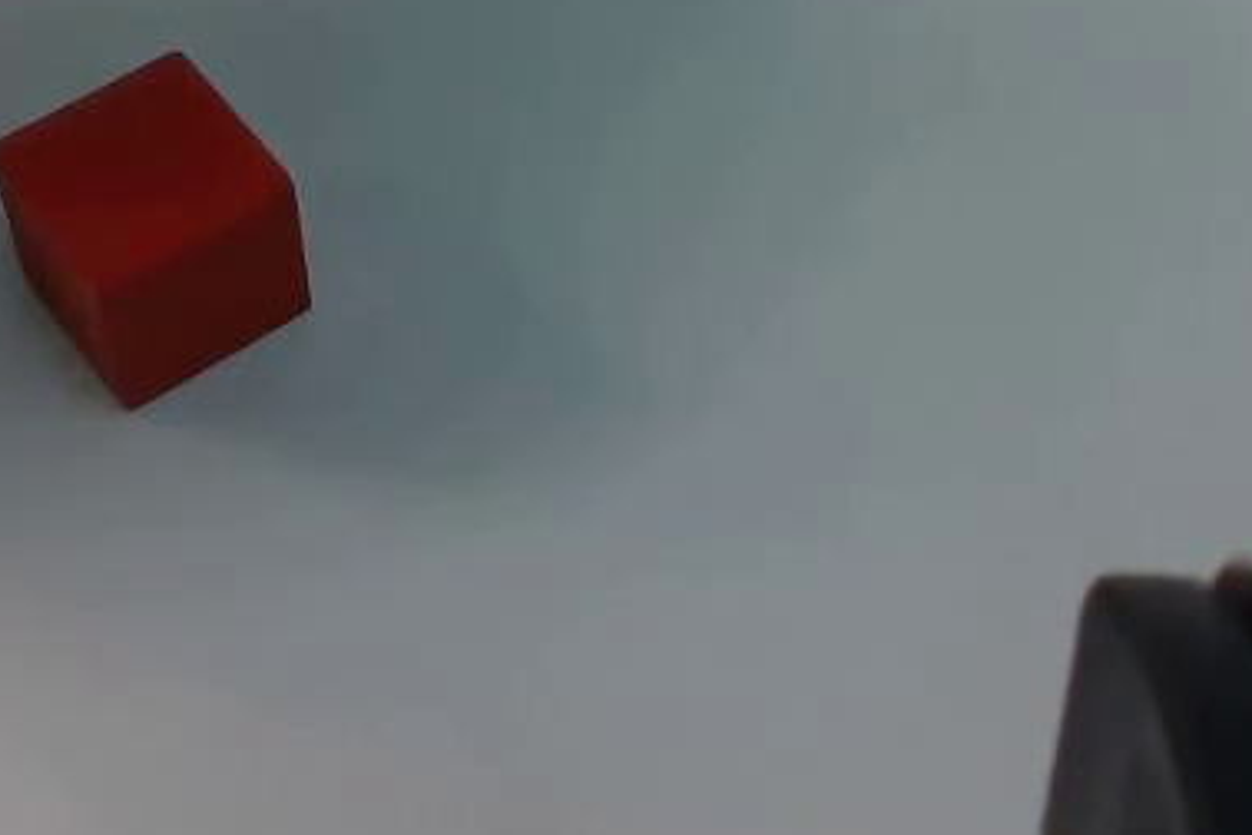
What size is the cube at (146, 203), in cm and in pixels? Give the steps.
True size ~ 6.7 cm
Endpoints: (91, 95), (227, 360)
Size in pixels = sqrt((227 - 91)**2 + (360 - 95)**2) = 298 px
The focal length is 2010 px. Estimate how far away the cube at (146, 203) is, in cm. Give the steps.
Distance from the camera = focal length * true size / size in pixels = 2010 * 6.7 / 298 = 45.2 cm
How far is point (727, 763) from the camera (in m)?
0.397
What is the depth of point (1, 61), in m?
0.517
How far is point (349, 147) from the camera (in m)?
0.498
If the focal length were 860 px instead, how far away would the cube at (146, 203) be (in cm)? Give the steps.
Distance from the camera = focal length * true size / size in pixels = 860 * 6.7 / 298 = 19.3 cm
